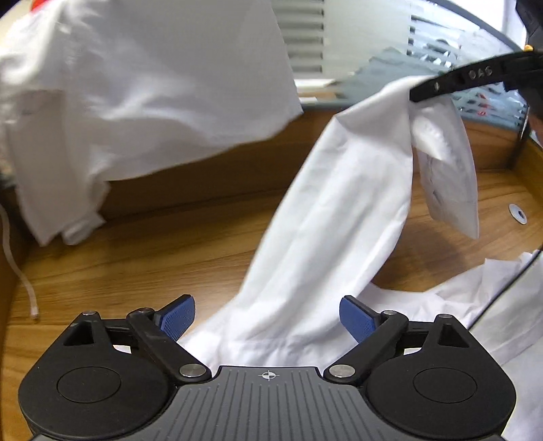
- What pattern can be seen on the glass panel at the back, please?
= Horizontal frosted stripes
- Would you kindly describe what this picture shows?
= A black gripper with blue fingertips is in the foreground, facing white fabric that is draped over a brown wooden surface and held up by a dark gripper at the upper right, with a glass panel behind.
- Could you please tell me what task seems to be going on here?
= Robot grippers seem to be lifting and handling a white cloth.
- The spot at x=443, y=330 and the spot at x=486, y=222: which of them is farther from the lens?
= spot at x=486, y=222
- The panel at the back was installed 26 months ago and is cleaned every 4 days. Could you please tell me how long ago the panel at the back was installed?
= 26 months ago
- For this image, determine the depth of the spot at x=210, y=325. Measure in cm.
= 24.2
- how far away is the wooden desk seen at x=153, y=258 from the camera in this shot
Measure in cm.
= 31.0
